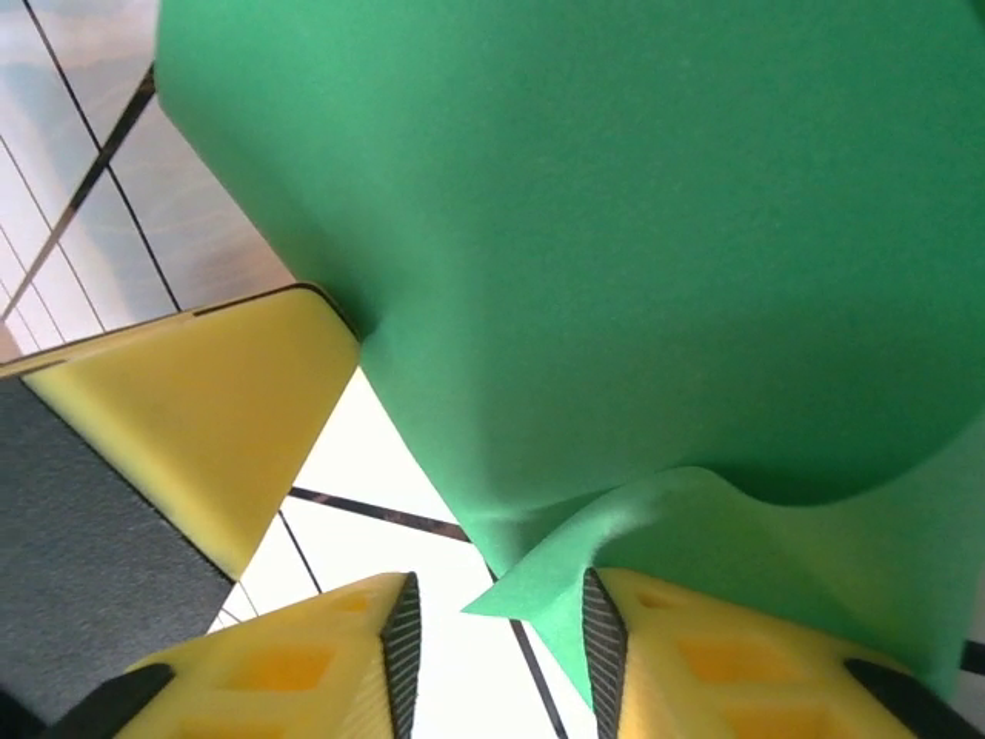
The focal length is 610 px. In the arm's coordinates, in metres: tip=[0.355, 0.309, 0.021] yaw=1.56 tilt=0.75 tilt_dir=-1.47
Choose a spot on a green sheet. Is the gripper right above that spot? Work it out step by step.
Green sheet: at (627, 239)
Going straight down, the gripper lands at: (529, 578)
Gap right in the picture ≈ 0.010 m
Gap up in the picture ≈ 0.057 m
Picture right, in the arm's axes = (cos(yaw), sin(yaw)) = (cos(1.56), sin(1.56)) = (0.011, 1.000)
Picture up, in the arm's axes = (-sin(yaw), cos(yaw)) = (-1.000, 0.011)
Move = gap right * picture right + gap up * picture up = 0.010 * (0.011, 1.000) + 0.057 * (-1.000, 0.011) = (-0.057, 0.011) m
Target = tip + move = (0.355, 0.309) + (-0.057, 0.011) = (0.298, 0.320) m
Length of the move = sqrt((-0.057)^2 + 0.011^2) = 0.058 m
Lined up (within 0.02 m)? 0.058 >= 0.02, so no
